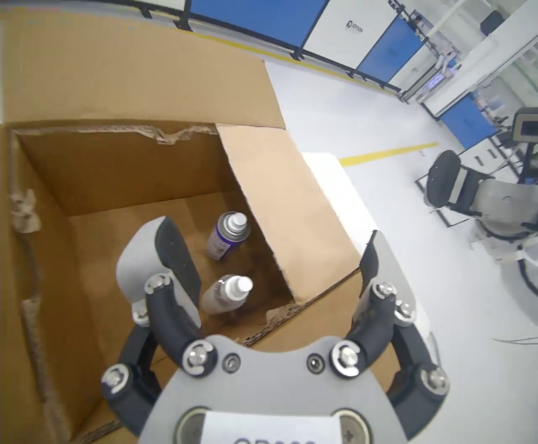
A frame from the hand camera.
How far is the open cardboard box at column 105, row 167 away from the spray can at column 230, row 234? About 0.162m
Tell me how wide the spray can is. About 0.041m
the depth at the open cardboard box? About 0.220m
